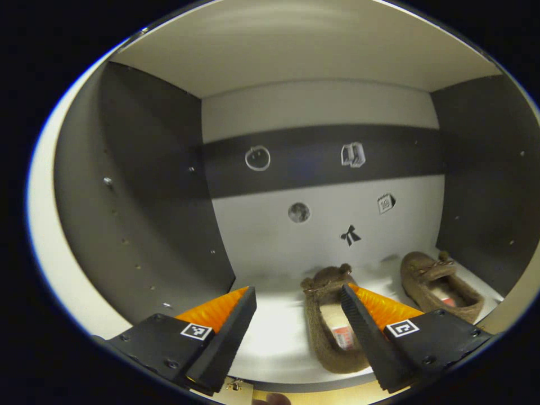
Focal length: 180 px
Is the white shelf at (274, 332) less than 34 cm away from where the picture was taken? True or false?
true
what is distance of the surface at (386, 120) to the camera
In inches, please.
9.7 in
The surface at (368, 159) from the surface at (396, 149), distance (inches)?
2.6 in
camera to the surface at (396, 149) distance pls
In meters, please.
0.259 m
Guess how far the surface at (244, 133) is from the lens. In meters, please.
0.291 m
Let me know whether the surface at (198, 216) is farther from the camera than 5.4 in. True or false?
true
